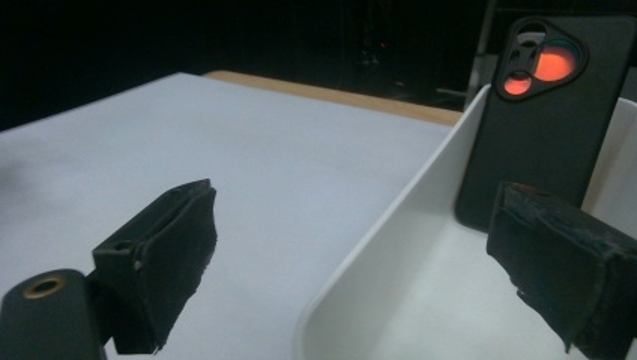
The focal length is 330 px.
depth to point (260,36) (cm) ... 152.2
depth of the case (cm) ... 23.1
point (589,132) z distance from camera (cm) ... 22.1
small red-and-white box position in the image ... Not in this picture.
